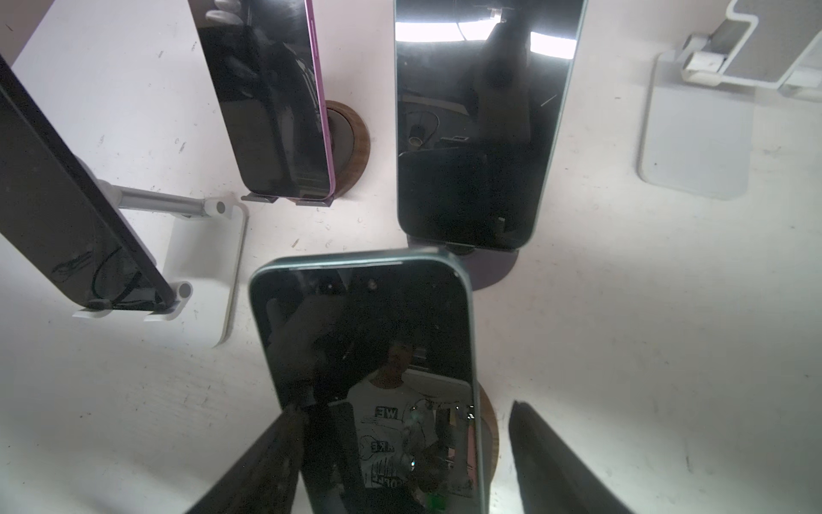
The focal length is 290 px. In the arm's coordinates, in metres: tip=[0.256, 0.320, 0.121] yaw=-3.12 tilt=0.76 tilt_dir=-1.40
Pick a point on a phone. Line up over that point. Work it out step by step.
Phone: pixel (369, 356)
Going straight down, the gripper lands at: (410, 418)
Gap right in the image ≈ -0.011 m
Gap up in the image ≈ 0.018 m
Image right, in the arm's axes = (cos(yaw), sin(yaw)) = (cos(-3.12), sin(-3.12)) = (-1.000, -0.022)
Image up, in the arm's axes = (-sin(yaw), cos(yaw)) = (0.022, -1.000)
Move = gap right · image right + gap up · image up = -0.011 · (-1.000, -0.022) + 0.018 · (0.022, -1.000) = (0.011, -0.018) m
New position = tip + move = (0.256, 0.320) + (0.011, -0.018) = (0.267, 0.302) m
Length of the move = √(0.011² + (-0.018)²) = 0.021 m
Already lined up (within 0.02 m)? 0.021 ≥ 0.02, so no
